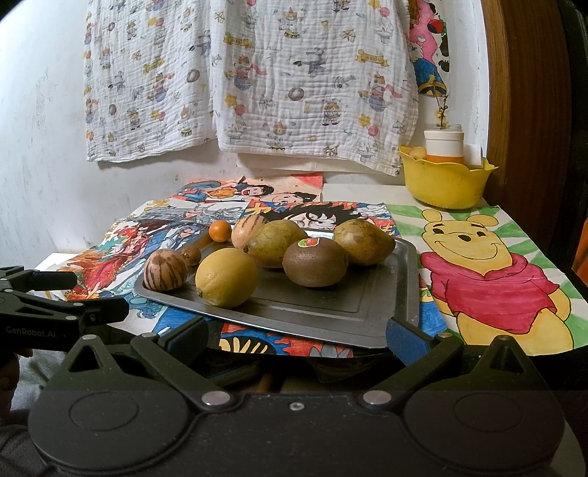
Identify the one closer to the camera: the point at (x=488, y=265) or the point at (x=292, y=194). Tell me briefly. Looks like the point at (x=488, y=265).
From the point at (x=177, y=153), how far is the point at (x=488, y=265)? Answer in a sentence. It's about 76.4 cm.
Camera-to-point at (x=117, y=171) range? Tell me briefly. Somewhere near 72.9 cm.
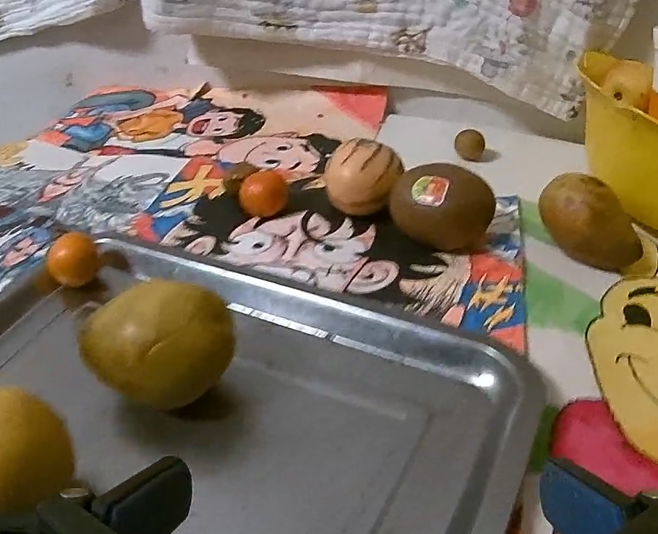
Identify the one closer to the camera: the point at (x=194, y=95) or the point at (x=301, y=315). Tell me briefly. Looks like the point at (x=301, y=315).
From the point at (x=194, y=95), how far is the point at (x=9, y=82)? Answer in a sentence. It's about 31.9 cm.
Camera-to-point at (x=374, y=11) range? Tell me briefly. Somewhere near 46.2 cm.
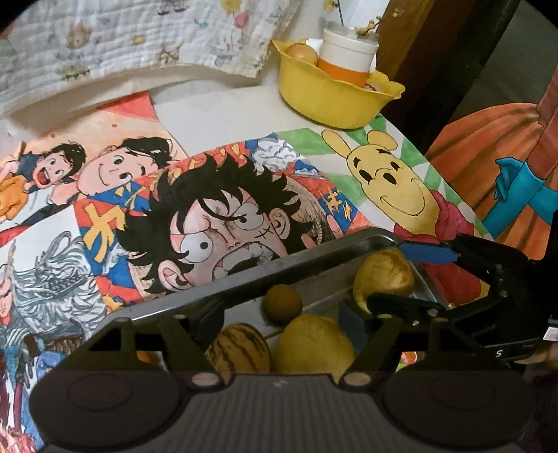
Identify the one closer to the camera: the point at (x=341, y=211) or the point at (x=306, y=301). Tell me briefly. Looks like the point at (x=306, y=301).
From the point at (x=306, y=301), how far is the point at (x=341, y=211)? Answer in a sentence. It's about 11.6 cm.
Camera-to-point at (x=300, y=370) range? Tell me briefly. Somewhere near 13.5 cm.
